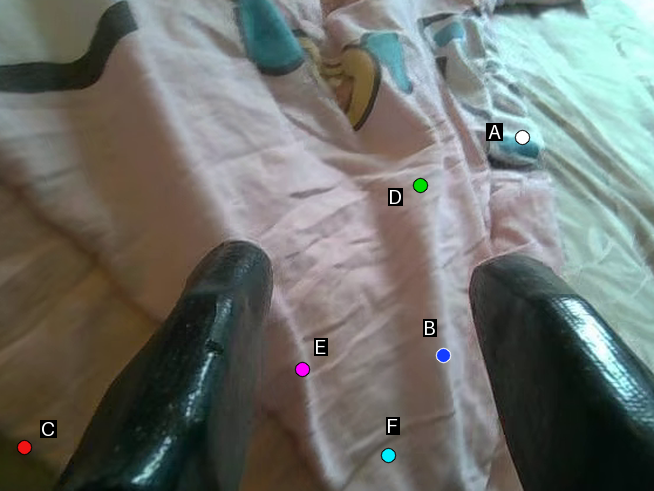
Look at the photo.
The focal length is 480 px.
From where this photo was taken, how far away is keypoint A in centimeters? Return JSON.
{"answer_cm": 33.1}
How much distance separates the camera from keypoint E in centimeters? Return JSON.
{"answer_cm": 16.3}
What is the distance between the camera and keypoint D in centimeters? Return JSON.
{"answer_cm": 24.3}
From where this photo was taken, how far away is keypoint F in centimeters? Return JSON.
{"answer_cm": 16.9}
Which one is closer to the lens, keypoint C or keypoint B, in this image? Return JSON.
{"answer": "keypoint C"}
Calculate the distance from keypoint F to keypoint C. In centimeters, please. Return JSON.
{"answer_cm": 12.1}
